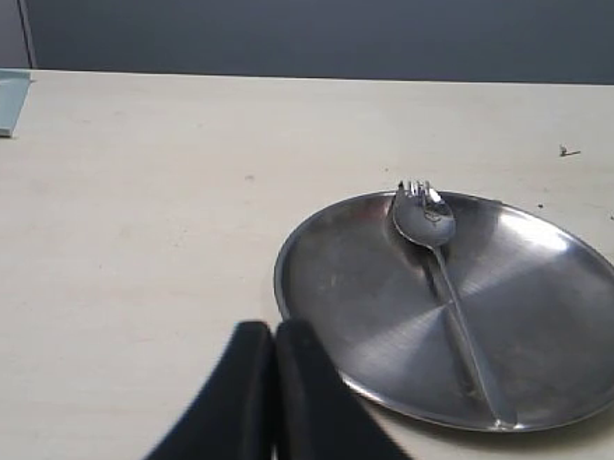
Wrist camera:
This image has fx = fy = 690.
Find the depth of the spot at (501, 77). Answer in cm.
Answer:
104.9 cm
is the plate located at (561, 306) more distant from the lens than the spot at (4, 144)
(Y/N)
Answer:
N
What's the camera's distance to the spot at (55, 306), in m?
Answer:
0.395 m
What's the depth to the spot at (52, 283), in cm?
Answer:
41.1 cm
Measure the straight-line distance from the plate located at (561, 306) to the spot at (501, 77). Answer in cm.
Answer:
70.7 cm
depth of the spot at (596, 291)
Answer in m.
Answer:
0.415 m
